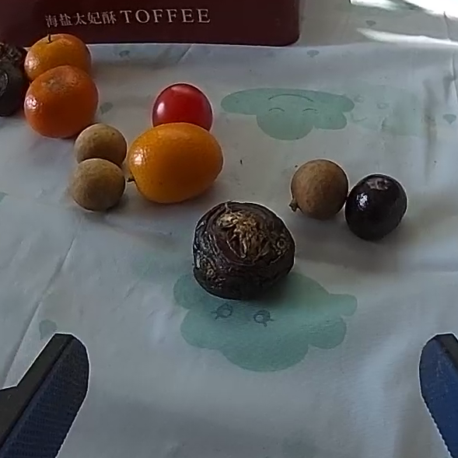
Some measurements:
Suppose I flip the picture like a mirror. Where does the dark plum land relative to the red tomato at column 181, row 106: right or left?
Left
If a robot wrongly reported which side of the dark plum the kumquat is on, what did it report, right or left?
Right
